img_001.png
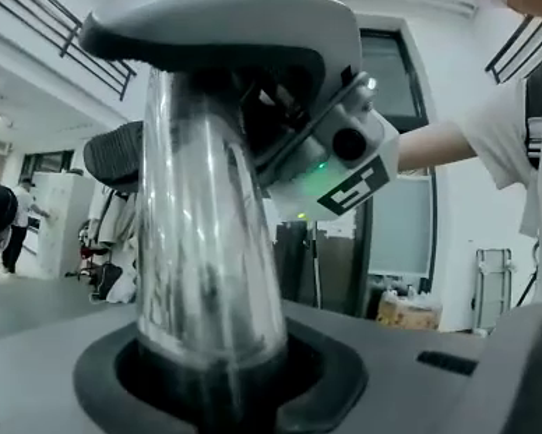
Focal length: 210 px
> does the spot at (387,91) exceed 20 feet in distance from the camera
nope
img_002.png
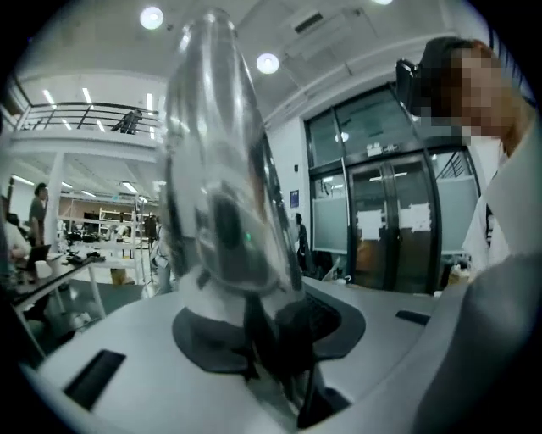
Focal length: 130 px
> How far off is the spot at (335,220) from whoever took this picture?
9.1 feet
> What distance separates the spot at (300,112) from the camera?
10.7 feet
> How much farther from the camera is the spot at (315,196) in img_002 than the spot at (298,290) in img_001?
1.6 feet
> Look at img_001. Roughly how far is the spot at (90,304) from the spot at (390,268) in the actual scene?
11.9 feet
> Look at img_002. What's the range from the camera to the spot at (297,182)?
10.7 feet
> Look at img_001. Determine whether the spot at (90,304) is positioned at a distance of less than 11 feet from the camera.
yep
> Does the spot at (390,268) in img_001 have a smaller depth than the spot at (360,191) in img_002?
nope
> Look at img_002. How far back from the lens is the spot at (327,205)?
9.7 feet
